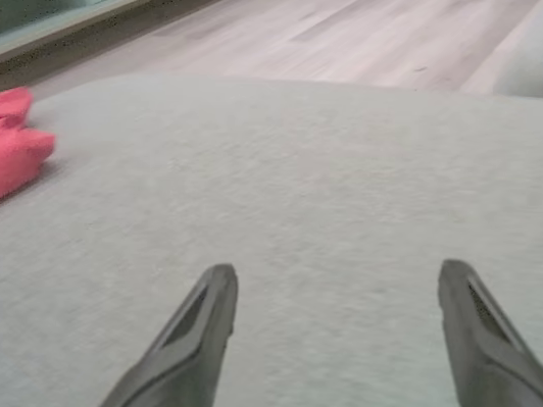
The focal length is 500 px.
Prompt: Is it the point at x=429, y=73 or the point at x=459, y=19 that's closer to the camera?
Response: The point at x=429, y=73

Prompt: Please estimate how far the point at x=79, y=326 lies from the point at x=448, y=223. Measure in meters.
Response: 0.158 m

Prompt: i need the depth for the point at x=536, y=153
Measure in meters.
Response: 0.239 m

